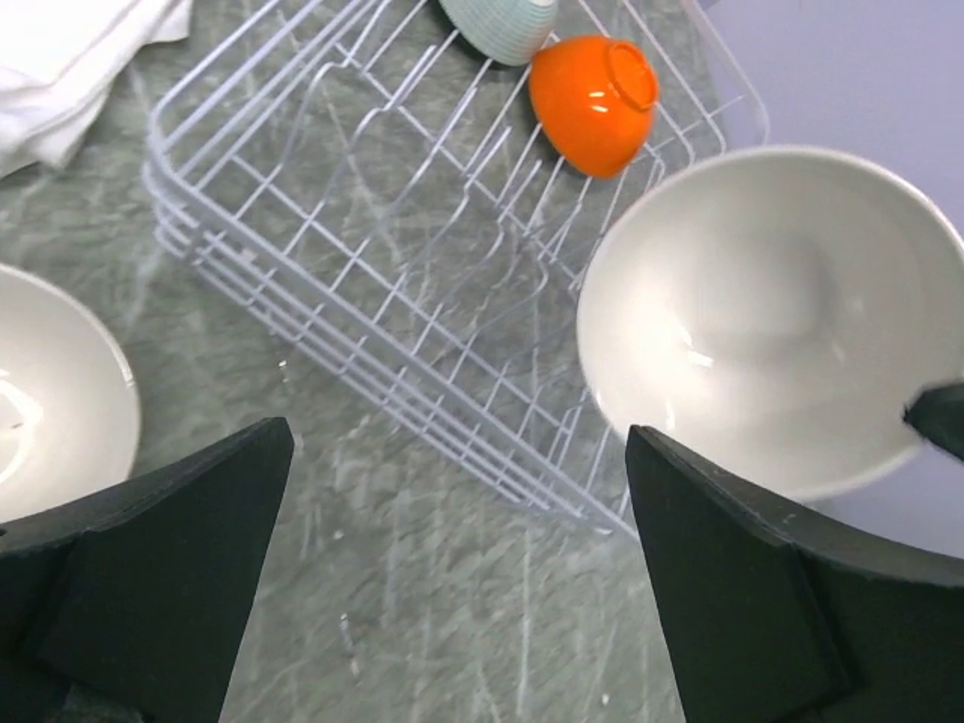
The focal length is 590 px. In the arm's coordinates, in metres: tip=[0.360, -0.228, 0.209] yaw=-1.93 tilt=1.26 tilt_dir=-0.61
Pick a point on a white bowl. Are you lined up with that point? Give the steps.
White bowl: at (771, 302)
Going straight down, the gripper lands at: (231, 485)
Gap right in the image ~ 0.111 m
Gap up in the image ~ 0.057 m
Image right, in the arm's axes = (cos(yaw), sin(yaw)) = (cos(-1.93), sin(-1.93)) = (-0.352, -0.936)
Image up, in the arm's axes = (-sin(yaw), cos(yaw)) = (0.936, -0.352)
Move = gap right * image right + gap up * image up = 0.111 * (-0.352, -0.936) + 0.057 * (0.936, -0.352) = (0.014, -0.124) m
Goal = tip + move = (0.360, -0.228) + (0.014, -0.124) = (0.374, -0.352) m
Distance to move = sqrt(0.014**2 + (-0.124)**2) = 0.125 m
Lined up (within 0.02 m)? 0.125 >= 0.02, so no
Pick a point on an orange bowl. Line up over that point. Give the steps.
Orange bowl: at (594, 89)
Going straight down, the gripper lands at: (231, 485)
Gap right in the image ~ 0.194 m
Gap up in the image ~ 0.295 m
Image right, in the arm's axes = (cos(yaw), sin(yaw)) = (cos(-1.93), sin(-1.93)) = (-0.352, -0.936)
Image up, in the arm's axes = (-sin(yaw), cos(yaw)) = (0.936, -0.352)
Move = gap right * image right + gap up * image up = 0.194 * (-0.352, -0.936) + 0.295 * (0.936, -0.352) = (0.208, -0.285) m
Goal = tip + move = (0.360, -0.228) + (0.208, -0.285) = (0.568, -0.513) m
Distance to move = sqrt(0.208**2 + (-0.285)**2) = 0.353 m
Lined up before moving (within 0.02 m)? 0.353 >= 0.02, so no
